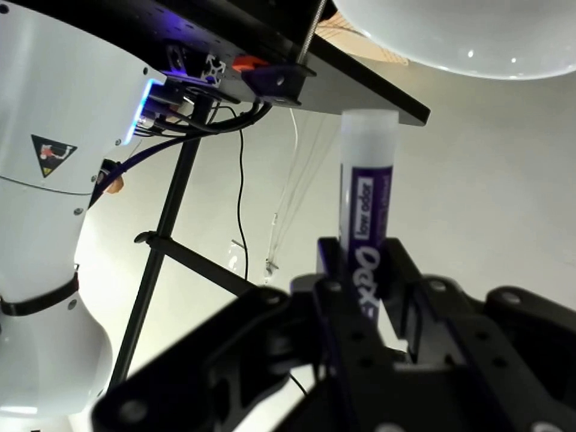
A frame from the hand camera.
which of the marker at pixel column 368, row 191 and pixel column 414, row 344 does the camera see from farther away The marker at pixel column 368, row 191 sits farther back.
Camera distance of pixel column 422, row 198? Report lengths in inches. That's 50.0 in.
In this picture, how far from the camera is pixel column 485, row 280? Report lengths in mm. I'd estimate 1097 mm.
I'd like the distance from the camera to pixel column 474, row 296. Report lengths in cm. The camera is 111.0 cm from pixel column 474, row 296.
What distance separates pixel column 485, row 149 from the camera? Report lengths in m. Close to 1.167 m.
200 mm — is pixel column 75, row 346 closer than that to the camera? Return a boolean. false
